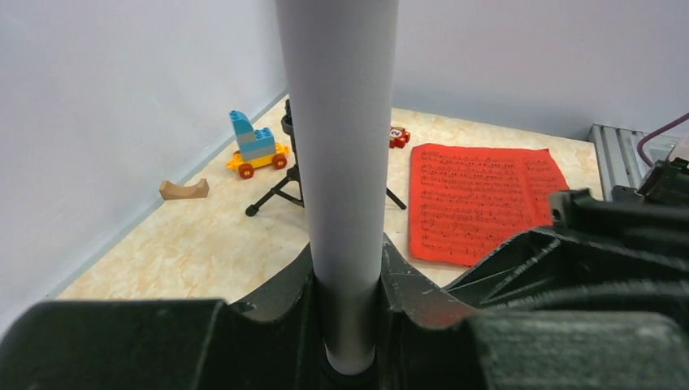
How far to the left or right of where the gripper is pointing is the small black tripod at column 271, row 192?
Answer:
12.7 centimeters to the left.
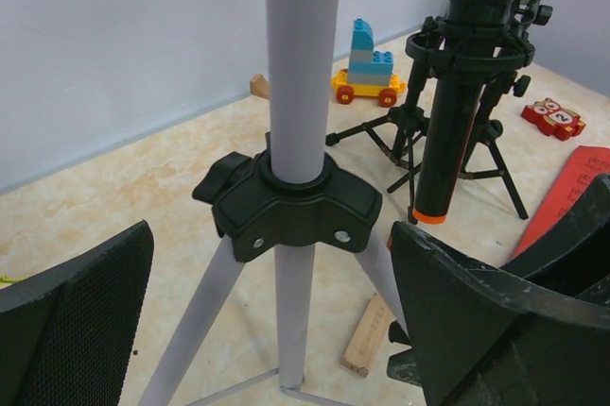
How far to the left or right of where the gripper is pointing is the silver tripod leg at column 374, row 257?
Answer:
4.2 centimeters to the right.
